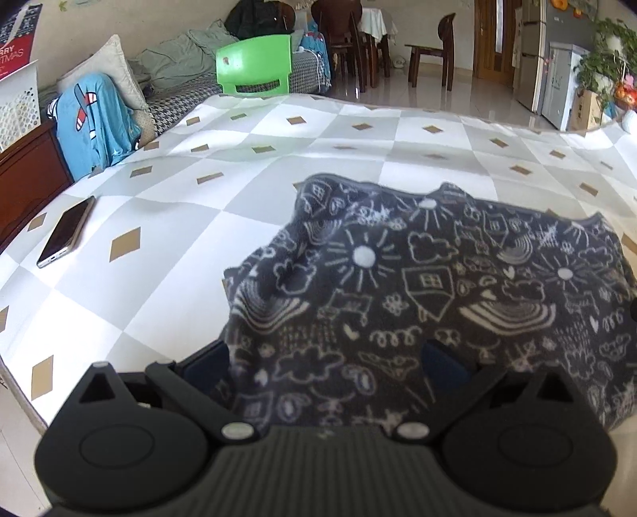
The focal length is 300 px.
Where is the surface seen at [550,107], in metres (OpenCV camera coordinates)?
(1.827, -1.365, 1.604)

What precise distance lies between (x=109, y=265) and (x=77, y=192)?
13.29 inches

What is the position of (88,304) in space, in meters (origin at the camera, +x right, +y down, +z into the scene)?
(-0.246, 0.032, 0.235)

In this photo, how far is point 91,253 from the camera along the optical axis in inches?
11.19

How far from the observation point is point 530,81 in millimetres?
1769

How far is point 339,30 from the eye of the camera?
164.0cm

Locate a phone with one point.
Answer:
[66,230]

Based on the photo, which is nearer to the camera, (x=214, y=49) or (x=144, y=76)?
(x=144, y=76)

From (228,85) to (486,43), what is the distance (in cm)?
420.3

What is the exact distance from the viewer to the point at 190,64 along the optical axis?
1.113 meters

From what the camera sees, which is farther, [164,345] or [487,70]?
[487,70]

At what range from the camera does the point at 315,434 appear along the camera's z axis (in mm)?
59

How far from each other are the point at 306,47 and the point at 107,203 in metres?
1.793

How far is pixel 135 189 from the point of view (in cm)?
39.4

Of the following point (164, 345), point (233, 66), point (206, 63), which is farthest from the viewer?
point (206, 63)

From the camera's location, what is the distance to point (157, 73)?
98.4 centimetres

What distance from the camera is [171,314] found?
0.774 feet

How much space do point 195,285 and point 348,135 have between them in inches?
20.02
